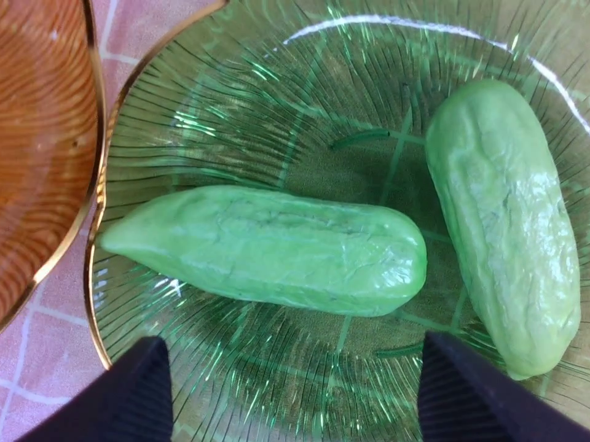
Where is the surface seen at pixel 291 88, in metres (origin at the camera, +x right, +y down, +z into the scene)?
(-0.002, -0.060, 0.253)

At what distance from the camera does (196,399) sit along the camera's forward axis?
0.248 metres

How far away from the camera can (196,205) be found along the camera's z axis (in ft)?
0.724

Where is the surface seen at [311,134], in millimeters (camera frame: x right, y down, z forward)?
(8, -40, 262)

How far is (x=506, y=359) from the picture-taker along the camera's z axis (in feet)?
0.810

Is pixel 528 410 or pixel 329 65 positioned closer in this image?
pixel 528 410

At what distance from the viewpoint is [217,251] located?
21.8 cm

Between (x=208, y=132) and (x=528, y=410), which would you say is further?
(x=208, y=132)

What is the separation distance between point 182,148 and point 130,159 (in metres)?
0.023

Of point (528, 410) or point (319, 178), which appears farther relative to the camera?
point (319, 178)

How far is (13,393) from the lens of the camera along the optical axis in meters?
0.262

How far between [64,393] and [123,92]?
0.146 m

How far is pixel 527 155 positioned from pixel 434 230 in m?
0.060

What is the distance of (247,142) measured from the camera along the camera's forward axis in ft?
0.844

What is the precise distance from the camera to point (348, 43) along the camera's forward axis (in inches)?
9.52

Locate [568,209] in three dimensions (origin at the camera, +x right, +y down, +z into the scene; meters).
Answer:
(0.126, -0.005, 0.264)

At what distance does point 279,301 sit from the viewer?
229 mm

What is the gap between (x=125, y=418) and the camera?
87 millimetres

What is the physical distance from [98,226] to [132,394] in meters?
0.148

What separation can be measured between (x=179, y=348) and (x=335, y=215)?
0.095 meters

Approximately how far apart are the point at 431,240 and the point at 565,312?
65 millimetres
